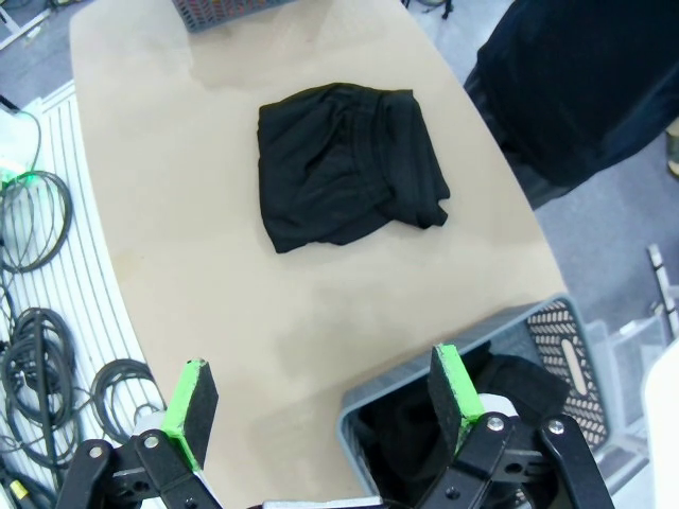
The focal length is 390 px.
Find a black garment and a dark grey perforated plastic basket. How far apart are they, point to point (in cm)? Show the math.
Black garment: pixel (347, 159), depth ≈ 48.6 cm
Dark grey perforated plastic basket: pixel (202, 15), depth ≈ 51.5 cm
Offset across the image ≈ 36.2 cm
Depth offset = 51.5 - 48.6 = 2.9 cm
Distance = sqrt(offset across the image^2 + depth offset^2) = sqrt(36.2^2 + 2.9^2) = 36.3 cm
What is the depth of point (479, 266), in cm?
51.7
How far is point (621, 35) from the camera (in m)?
0.34
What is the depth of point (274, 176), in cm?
49.0
